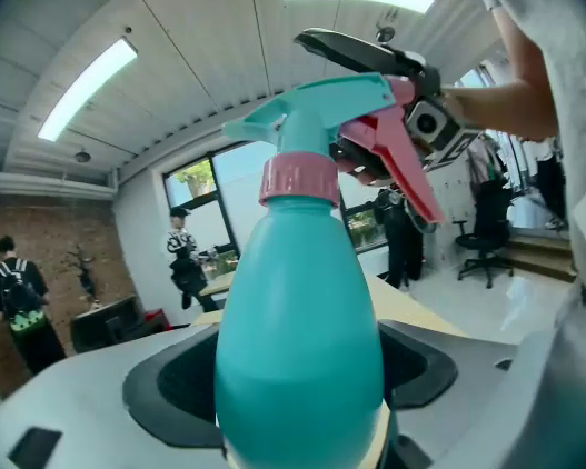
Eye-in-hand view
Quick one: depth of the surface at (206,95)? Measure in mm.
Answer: The depth is 1565 millimeters.
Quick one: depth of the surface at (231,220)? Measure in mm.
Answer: The depth is 2534 millimeters.
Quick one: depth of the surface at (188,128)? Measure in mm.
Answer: The depth is 1999 millimeters.
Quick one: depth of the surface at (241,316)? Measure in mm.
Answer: The depth is 65 millimeters.
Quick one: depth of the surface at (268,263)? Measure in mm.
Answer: The depth is 67 millimeters.
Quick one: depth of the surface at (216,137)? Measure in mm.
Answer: The depth is 2117 millimeters.
